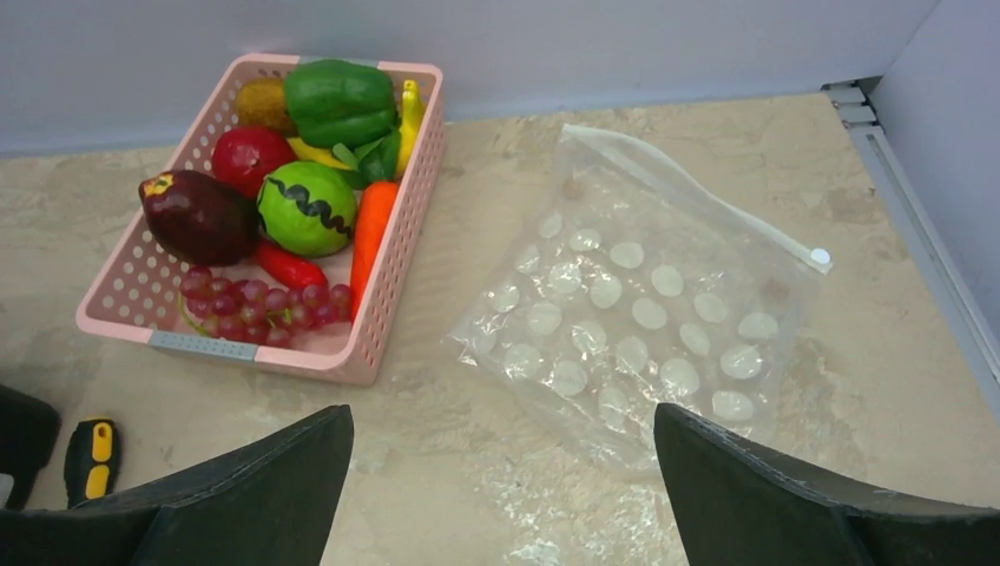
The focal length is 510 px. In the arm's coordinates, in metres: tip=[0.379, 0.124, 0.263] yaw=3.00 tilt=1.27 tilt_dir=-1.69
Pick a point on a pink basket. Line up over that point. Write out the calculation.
Pink basket: pixel (126, 311)
Where the gripper would land: (530, 520)
Error right in the picture ≈ -0.307 m
Error up in the picture ≈ 0.147 m
Picture right, in the arm's axes = (cos(yaw), sin(yaw)) = (cos(3.00), sin(3.00)) = (-0.990, 0.141)
Picture up, in the arm's axes = (-sin(yaw), cos(yaw)) = (-0.141, -0.990)
Move = error right × picture right + error up × picture up = -0.307 × (-0.990, 0.141) + 0.147 × (-0.141, -0.990) = (0.283, -0.189) m
New position = tip + move = (0.379, 0.124) + (0.283, -0.189) = (0.662, -0.065) m
Length of the move = √(0.283² + (-0.189)²) = 0.340 m
Lined up already (within 0.02 m)? 0.340 ≥ 0.02, so no
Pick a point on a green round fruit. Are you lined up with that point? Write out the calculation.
Green round fruit: pixel (307, 203)
Where the gripper would land: (530, 520)
Error right in the picture ≈ -0.166 m
Error up in the picture ≈ 0.225 m
Picture right, in the arm's axes = (cos(yaw), sin(yaw)) = (cos(3.00), sin(3.00)) = (-0.990, 0.141)
Picture up, in the arm's axes = (-sin(yaw), cos(yaw)) = (-0.141, -0.990)
Move = error right × picture right + error up × picture up = -0.166 × (-0.990, 0.141) + 0.225 × (-0.141, -0.990) = (0.133, -0.246) m
New position = tip + move = (0.379, 0.124) + (0.133, -0.246) = (0.512, -0.122) m
Length of the move = √(0.133² + (-0.246)²) = 0.280 m
Lined up (within 0.02 m)? 0.280 ≥ 0.02, so no
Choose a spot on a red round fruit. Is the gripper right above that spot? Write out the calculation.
Red round fruit: pixel (251, 152)
Where the gripper would land: (530, 520)
Error right in the picture ≈ -0.225 m
Error up in the picture ≈ 0.283 m
Picture right, in the arm's axes = (cos(yaw), sin(yaw)) = (cos(3.00), sin(3.00)) = (-0.990, 0.141)
Picture up, in the arm's axes = (-sin(yaw), cos(yaw)) = (-0.141, -0.990)
Move = error right × picture right + error up × picture up = -0.225 × (-0.990, 0.141) + 0.283 × (-0.141, -0.990) = (0.183, -0.312) m
New position = tip + move = (0.379, 0.124) + (0.183, -0.312) = (0.562, -0.188) m
Length of the move = √(0.183² + (-0.312)²) = 0.362 m
Lined up (within 0.02 m)? 0.362 ≥ 0.02, so no
